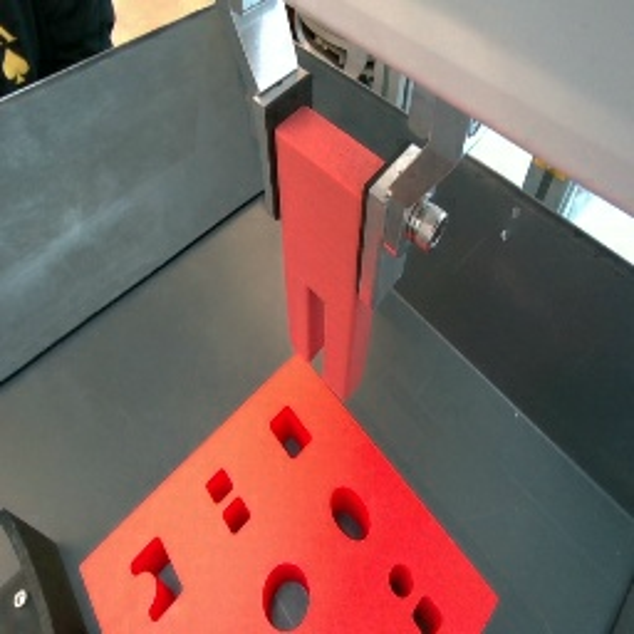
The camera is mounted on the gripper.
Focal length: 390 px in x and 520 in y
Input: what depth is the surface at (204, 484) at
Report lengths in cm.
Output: 33.0 cm
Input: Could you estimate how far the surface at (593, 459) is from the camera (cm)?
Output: 36.6 cm
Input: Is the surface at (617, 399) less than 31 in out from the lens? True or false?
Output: true
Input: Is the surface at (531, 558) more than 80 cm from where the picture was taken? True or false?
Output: false
